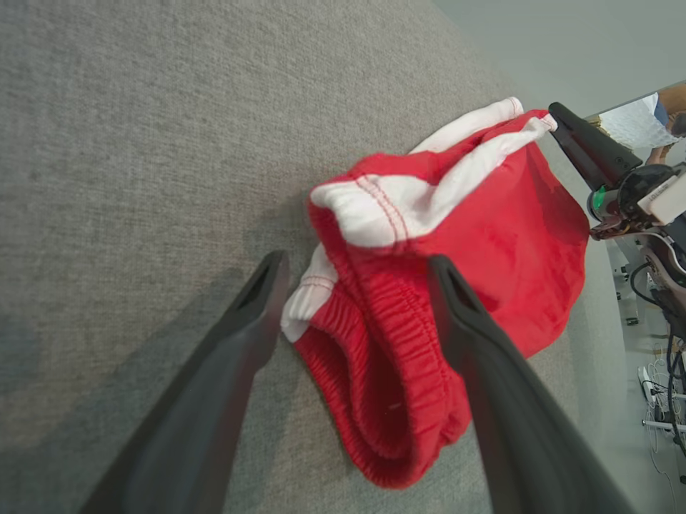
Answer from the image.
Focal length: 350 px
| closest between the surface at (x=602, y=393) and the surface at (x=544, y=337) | The surface at (x=544, y=337) |
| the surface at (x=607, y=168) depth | 23.0 cm |
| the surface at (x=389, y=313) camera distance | 11.1 cm |
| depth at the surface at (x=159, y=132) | 9.7 cm |
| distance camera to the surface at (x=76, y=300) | 8.0 cm |
